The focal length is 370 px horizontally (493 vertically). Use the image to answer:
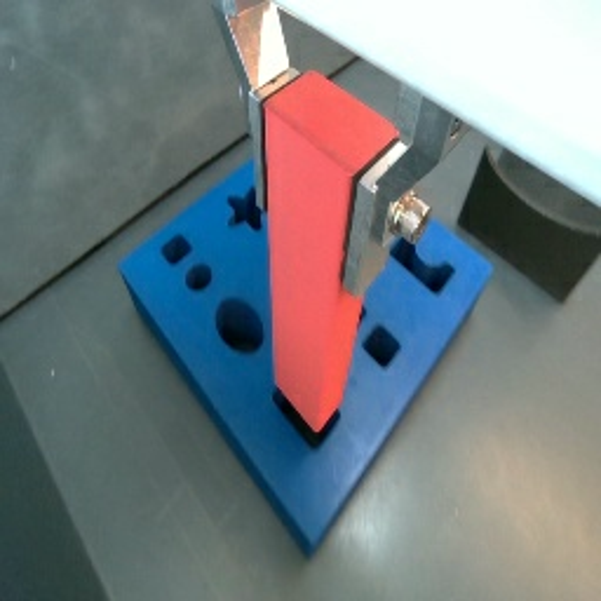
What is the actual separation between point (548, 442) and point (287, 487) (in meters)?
0.223

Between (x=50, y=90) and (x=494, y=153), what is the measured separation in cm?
50.7

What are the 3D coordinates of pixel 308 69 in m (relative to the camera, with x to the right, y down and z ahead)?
(0.021, -0.245, 0.510)

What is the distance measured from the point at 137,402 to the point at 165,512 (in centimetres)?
7.6

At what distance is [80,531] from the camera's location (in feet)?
0.873

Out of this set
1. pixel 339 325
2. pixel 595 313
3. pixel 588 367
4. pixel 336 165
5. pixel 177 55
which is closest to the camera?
pixel 336 165

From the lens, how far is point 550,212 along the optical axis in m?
0.412

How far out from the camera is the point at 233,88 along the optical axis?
0.460 metres

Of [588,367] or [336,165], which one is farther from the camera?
[588,367]

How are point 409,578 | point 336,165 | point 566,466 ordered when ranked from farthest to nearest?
point 566,466 → point 409,578 → point 336,165

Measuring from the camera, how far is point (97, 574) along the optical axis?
0.254m

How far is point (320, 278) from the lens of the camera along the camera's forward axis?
150mm

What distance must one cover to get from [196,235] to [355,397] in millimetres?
176

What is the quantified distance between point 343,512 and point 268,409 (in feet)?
0.275

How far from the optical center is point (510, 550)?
26.2 centimetres

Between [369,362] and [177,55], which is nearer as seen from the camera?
[369,362]

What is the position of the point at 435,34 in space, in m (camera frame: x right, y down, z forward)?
(0.028, -0.040, 0.072)

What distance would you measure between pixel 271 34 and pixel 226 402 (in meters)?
0.182

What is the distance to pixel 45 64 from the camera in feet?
1.153

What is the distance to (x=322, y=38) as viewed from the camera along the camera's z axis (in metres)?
0.508

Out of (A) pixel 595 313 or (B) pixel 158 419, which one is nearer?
(B) pixel 158 419

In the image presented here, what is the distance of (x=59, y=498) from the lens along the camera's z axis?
0.273 m

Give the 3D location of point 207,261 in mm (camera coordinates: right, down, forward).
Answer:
(-74, -27, 316)
